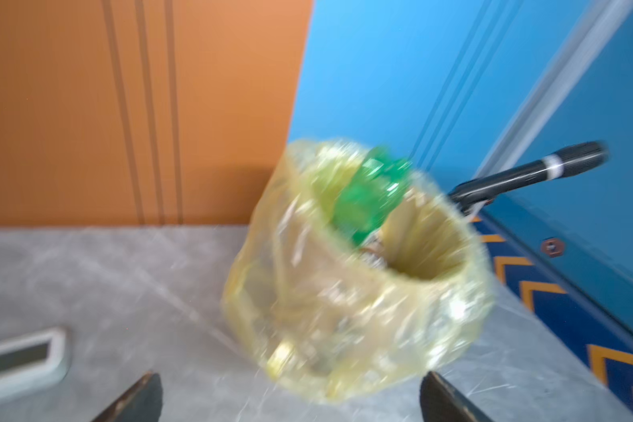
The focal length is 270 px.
Question: When the green bottle near (371, 195) is moved to the bagged bin near (345, 328), is the motion up or down in the image?
Answer: down

Question: Which sideways move, left or right, gets the gripper away from the bagged bin near (345, 328)?
Answer: left

Question: Horizontally, does moving the gripper right lead away from the green bottle near (371, 195)? (yes/no)
Answer: no

Question: Is 4 centimeters of forward travel enough to carry the fingertips beyond the point where they line up with the bagged bin near (345, 328)? (yes/no)
Answer: no

